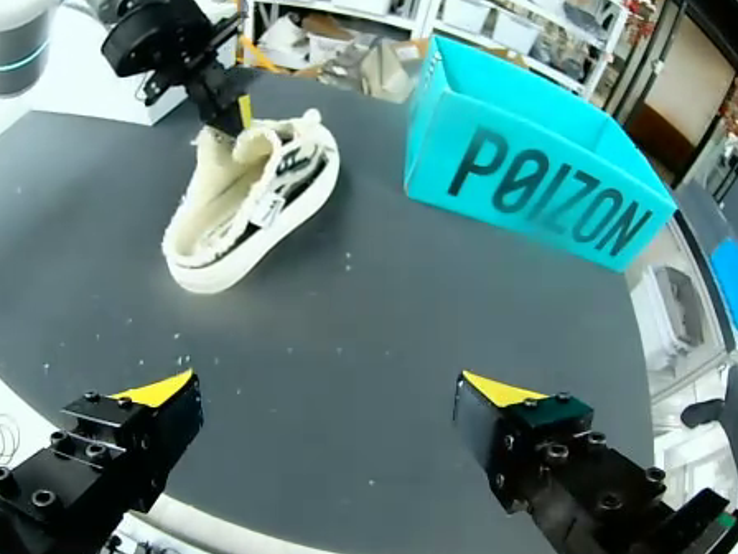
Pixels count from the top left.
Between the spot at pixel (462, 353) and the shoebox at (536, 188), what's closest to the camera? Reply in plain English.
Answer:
Should be the spot at pixel (462, 353).
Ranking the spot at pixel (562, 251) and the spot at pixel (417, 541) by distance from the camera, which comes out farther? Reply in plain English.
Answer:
Probably the spot at pixel (562, 251).
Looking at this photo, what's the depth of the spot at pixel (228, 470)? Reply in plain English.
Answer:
I'd say 21.6cm.
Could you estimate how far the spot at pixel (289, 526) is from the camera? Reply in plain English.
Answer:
About 20.3cm from the camera.
